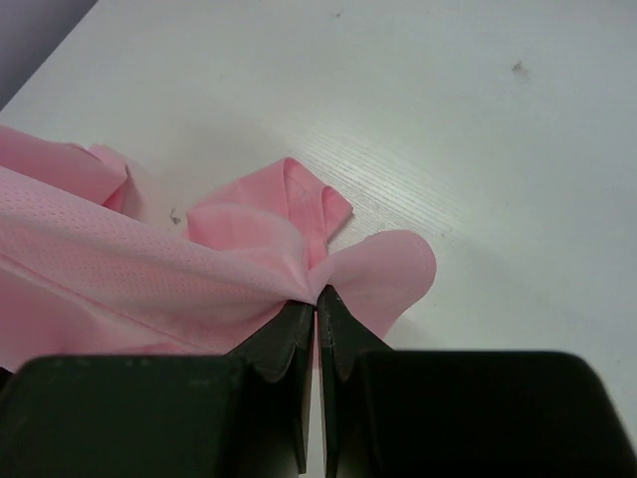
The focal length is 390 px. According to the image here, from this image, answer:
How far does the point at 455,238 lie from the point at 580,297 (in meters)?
0.103

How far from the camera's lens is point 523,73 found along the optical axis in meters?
0.360

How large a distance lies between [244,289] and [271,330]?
5.2cm

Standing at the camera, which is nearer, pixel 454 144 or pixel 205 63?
pixel 454 144

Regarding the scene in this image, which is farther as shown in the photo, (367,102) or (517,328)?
(367,102)

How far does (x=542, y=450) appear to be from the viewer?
0.091ft

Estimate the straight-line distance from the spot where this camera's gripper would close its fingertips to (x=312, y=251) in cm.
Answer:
19.1

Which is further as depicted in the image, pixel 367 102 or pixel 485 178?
pixel 367 102

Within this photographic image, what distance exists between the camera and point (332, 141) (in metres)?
0.374

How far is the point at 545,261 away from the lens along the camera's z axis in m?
0.313

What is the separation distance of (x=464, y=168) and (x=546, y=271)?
0.355ft

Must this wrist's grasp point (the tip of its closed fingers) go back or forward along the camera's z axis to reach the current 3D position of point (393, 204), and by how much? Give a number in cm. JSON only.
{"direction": "forward", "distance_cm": 19.8}

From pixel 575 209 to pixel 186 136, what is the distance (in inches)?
14.46

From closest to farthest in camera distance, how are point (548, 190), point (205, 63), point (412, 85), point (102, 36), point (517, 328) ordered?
point (517, 328) → point (548, 190) → point (412, 85) → point (205, 63) → point (102, 36)

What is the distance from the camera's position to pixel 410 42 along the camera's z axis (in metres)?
0.390

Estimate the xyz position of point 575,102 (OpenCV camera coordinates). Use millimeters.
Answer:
(231, -120, 344)

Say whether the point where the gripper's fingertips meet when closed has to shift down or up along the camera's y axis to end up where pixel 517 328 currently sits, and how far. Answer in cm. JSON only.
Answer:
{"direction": "down", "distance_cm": 5.0}

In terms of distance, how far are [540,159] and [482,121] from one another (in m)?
0.060

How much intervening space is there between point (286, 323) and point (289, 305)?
15mm

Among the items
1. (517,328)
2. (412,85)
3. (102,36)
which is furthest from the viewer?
(102,36)

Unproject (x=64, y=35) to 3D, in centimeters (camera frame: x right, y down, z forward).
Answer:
(-32.3, -26.0, 49.9)

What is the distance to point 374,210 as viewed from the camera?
348 mm

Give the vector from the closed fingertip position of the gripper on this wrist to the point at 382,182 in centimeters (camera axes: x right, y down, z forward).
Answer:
(6.1, -7.0, 20.5)

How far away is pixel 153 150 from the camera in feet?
1.338

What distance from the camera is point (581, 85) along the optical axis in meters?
0.347

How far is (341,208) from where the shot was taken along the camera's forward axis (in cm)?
35.1

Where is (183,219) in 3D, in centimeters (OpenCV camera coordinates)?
(-12.7, -1.7, 38.0)
